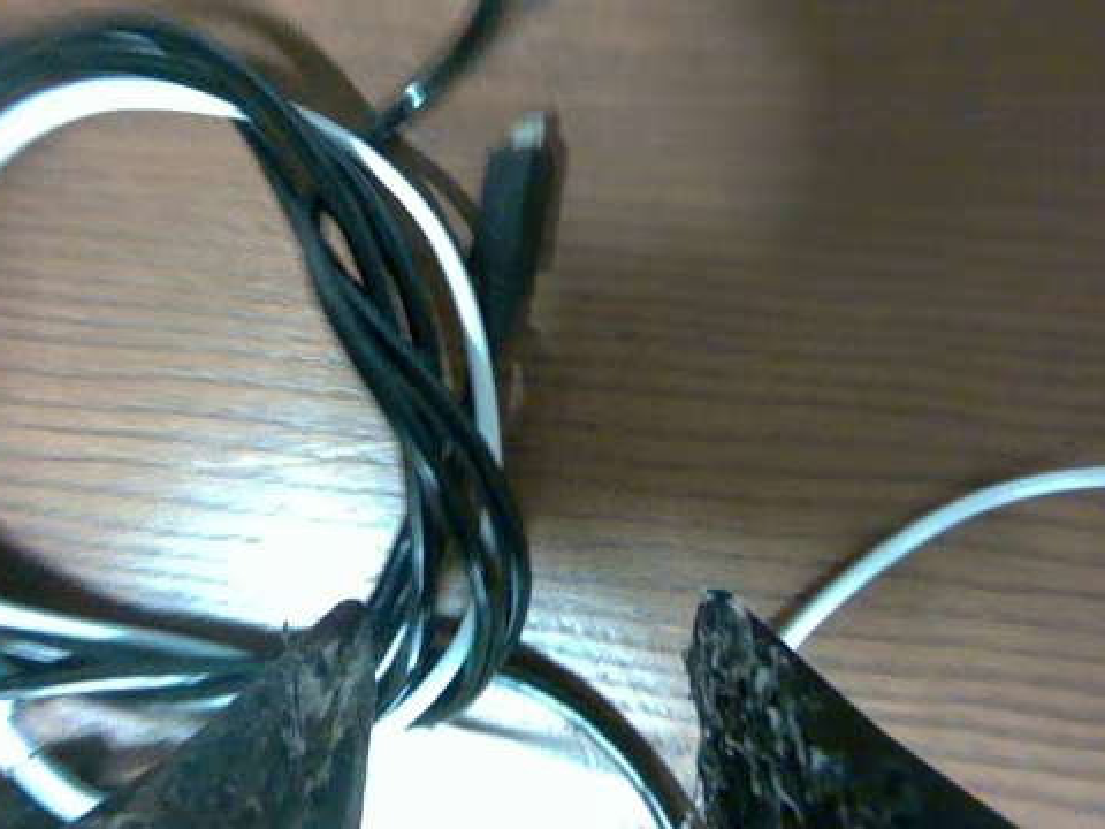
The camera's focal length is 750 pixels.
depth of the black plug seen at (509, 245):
129 mm
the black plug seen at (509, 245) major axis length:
42 mm
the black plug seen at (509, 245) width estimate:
13 mm
